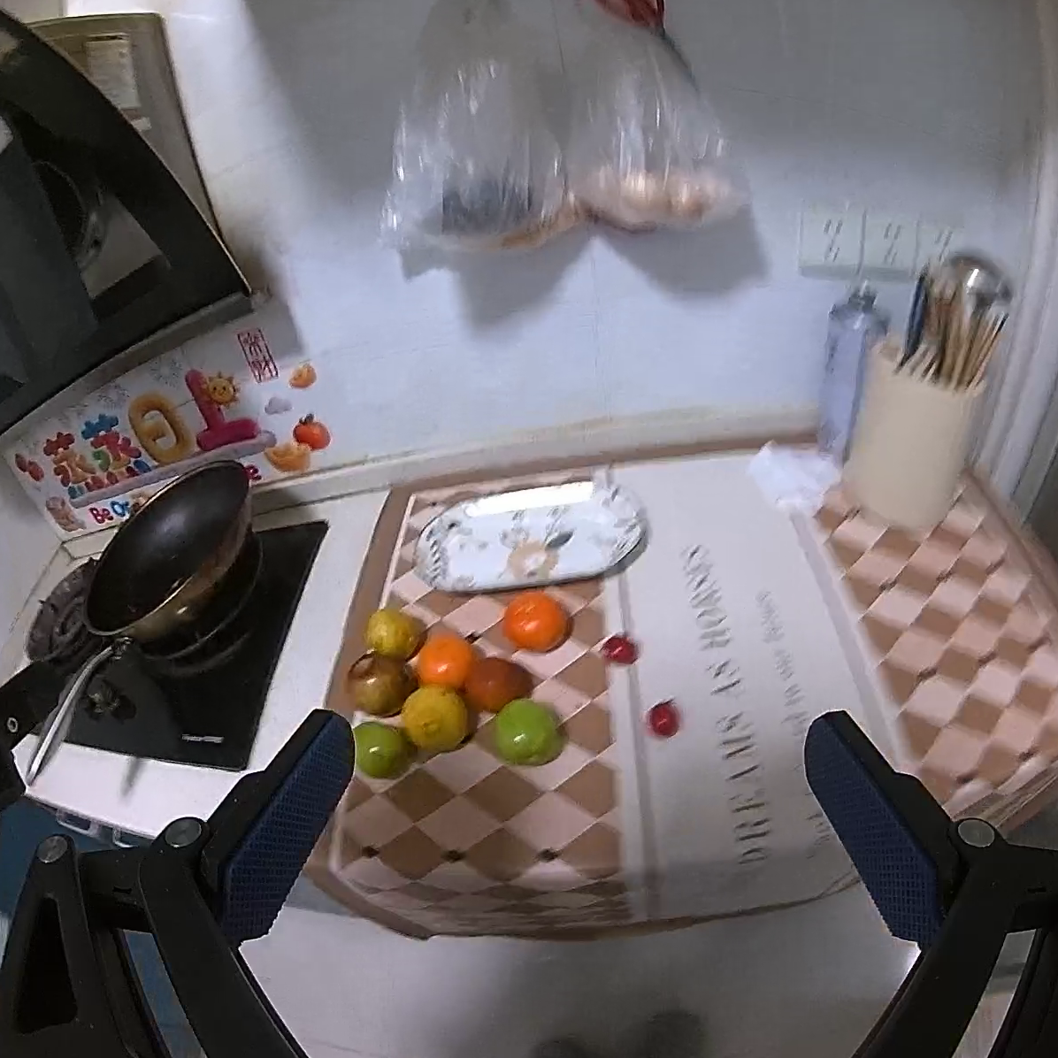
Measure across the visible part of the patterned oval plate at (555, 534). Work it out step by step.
True size ≈ 27.9 cm
Endpoints: (417, 552), (643, 522)
Size in pixels = sqrt((643 - 417)^2 + (552 - 522)^2) = 228 px
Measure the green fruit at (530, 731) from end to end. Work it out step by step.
True size ≈ 5.8 cm
Endpoints: (494, 736), (558, 728)
Size in pixels = sqrt((558 - 494)^2 + (736 - 728)^2) = 64 px
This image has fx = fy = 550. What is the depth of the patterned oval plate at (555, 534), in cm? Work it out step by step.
Distance from the camera = focal length * true size / size in pixels = 550 * 27.9 / 228 = 67.3 cm
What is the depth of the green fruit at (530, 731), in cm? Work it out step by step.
Distance from the camera = focal length * true size / size in pixels = 550 * 5.8 / 64 = 49.8 cm
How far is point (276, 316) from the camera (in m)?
0.597
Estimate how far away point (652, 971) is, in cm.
89.1
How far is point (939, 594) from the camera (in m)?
0.527
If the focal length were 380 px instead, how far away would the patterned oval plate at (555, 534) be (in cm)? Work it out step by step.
Distance from the camera = focal length * true size / size in pixels = 380 * 27.9 / 228 = 46.5 cm
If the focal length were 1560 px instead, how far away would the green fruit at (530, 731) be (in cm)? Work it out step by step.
Distance from the camera = focal length * true size / size in pixels = 1560 * 5.8 / 64 = 141.4 cm
